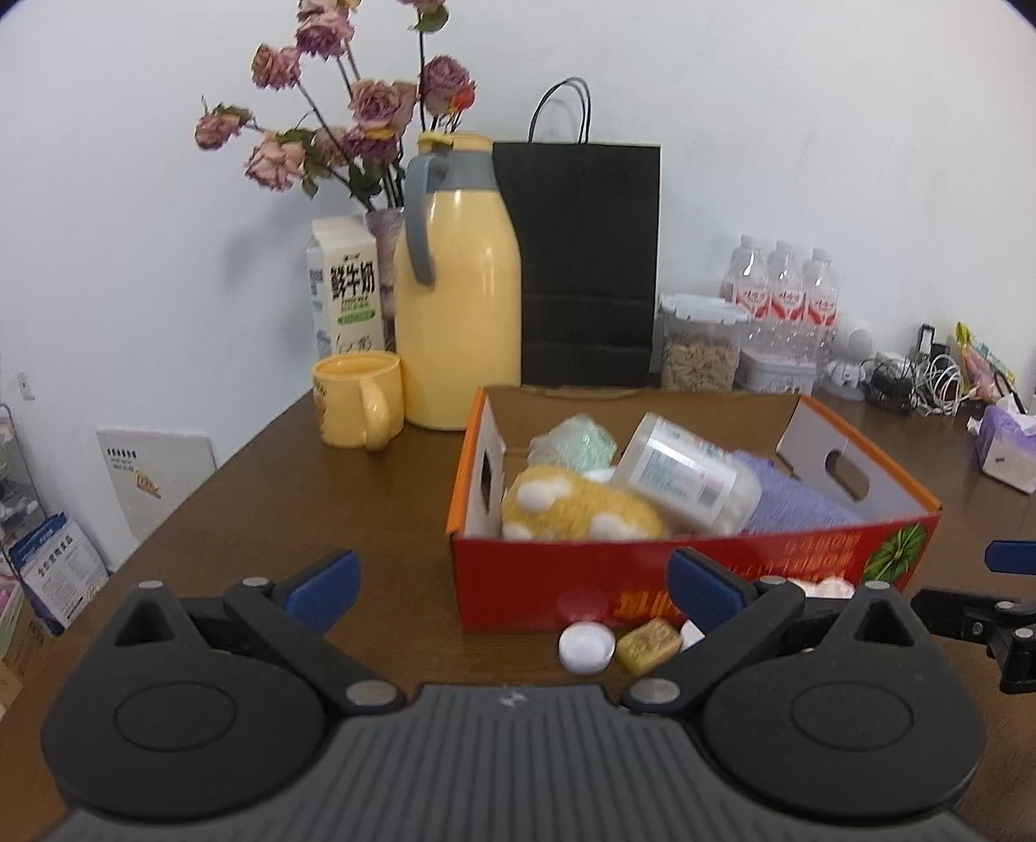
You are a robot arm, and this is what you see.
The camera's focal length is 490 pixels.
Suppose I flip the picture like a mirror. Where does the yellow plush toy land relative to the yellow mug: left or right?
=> Left
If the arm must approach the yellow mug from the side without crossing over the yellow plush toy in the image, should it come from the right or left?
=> Left
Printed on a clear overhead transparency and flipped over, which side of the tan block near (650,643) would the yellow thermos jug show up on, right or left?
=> Right
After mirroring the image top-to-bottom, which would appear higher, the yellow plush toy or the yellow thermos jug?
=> The yellow plush toy
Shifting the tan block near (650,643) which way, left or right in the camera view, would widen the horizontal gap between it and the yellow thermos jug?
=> Right
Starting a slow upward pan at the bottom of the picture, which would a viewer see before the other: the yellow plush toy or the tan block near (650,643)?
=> The tan block
